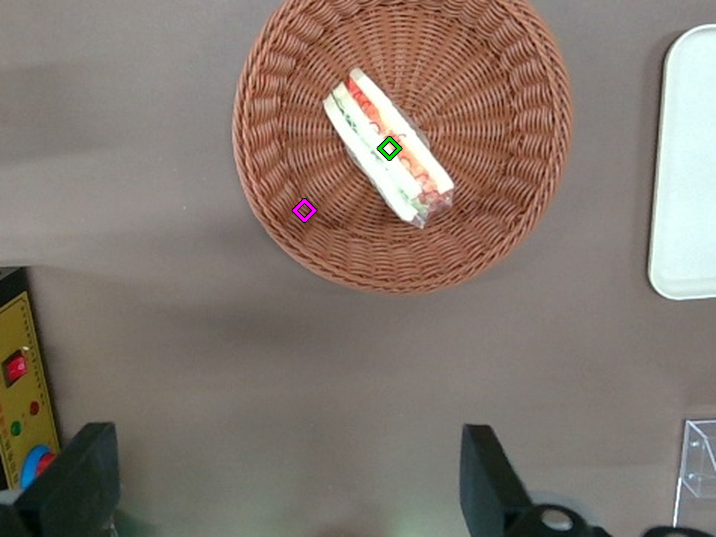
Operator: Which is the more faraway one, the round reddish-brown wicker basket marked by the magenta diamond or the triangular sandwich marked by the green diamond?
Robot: the round reddish-brown wicker basket
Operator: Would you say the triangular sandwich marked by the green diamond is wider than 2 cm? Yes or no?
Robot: yes
